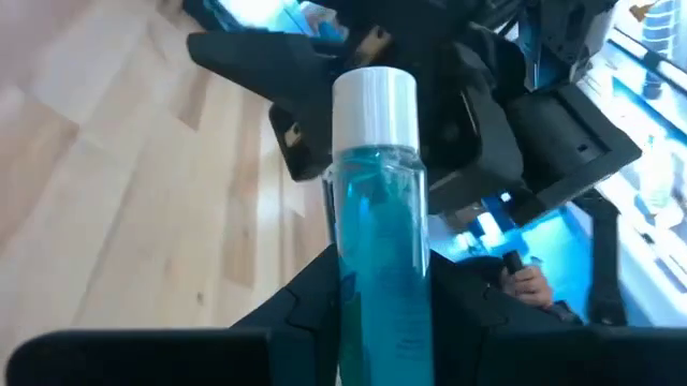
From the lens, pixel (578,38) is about 18.2 cm away.
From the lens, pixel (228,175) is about 37.6 cm away.
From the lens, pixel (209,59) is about 13.0 cm away.
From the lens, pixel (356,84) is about 8.9 cm away.
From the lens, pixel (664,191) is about 255.7 cm away.
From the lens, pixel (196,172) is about 33.8 cm away.
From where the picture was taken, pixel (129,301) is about 22.4 cm away.
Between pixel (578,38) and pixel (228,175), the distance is 32.3 cm.
